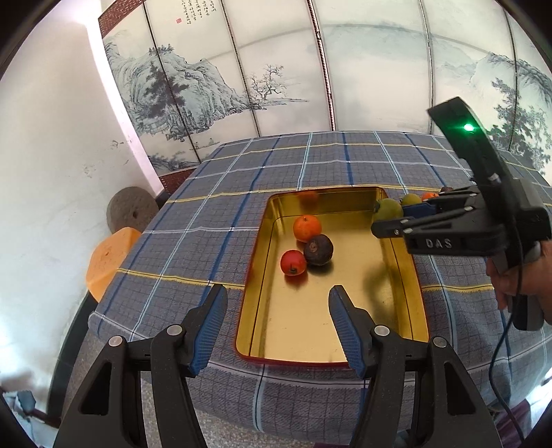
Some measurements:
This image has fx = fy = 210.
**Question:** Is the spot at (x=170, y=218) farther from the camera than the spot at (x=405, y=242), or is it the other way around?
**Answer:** spot at (x=170, y=218)

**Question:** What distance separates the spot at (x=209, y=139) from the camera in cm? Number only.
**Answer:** 125.4

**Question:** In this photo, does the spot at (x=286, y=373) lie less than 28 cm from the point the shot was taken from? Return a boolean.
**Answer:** True

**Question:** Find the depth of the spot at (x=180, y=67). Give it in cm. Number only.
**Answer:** 88.7

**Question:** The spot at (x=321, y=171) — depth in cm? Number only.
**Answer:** 43.8

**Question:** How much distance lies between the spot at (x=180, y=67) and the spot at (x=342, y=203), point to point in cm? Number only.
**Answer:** 130.5

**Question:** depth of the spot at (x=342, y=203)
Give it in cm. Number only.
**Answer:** 31.4

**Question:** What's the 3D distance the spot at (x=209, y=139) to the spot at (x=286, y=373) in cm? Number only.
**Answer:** 139.4

